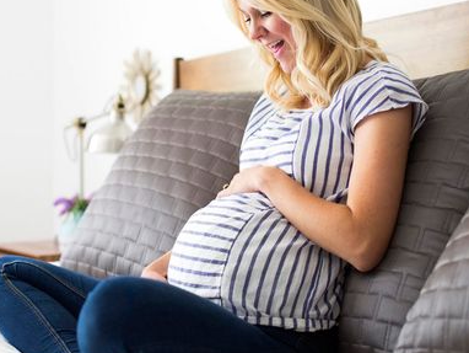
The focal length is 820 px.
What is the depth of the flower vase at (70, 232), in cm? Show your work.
Edges: (77, 212), (61, 254)
Physical span ≈ 13.6 cm
Apparent span = sqrt((77 - 61)^2 + (254 - 212)^2) = 45 px
Depth = focal length * physical span / apparent span = 820 * 13.6 / 45 = 247.8 cm
